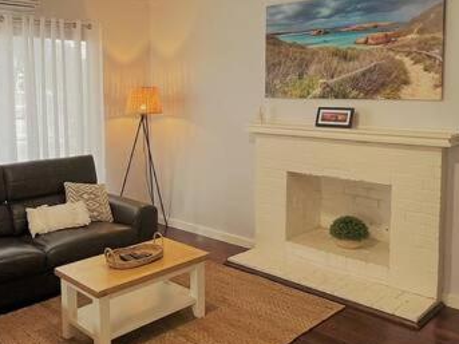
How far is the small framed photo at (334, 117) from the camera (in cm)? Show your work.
Opposite edges: (315, 116), (354, 118)
Actual span ~ 30.8 cm
Span in pixels = sqrt((354 - 315)**2 + (118 - 116)**2) = 39 px
Focal length ~ 480 px
Distance from the camera = focal length * actual span / span in pixels = 480 * 30.8 / 39 = 379.1 cm
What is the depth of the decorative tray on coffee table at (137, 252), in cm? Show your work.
Opposite edges: (106, 263), (163, 246)
Actual span ~ 36.9 cm
Span in pixels = sqrt((163 - 106)**2 + (263 - 246)**2) = 59 px
Distance from the camera = focal length * actual span / span in pixels = 480 * 36.9 / 59 = 300.2 cm
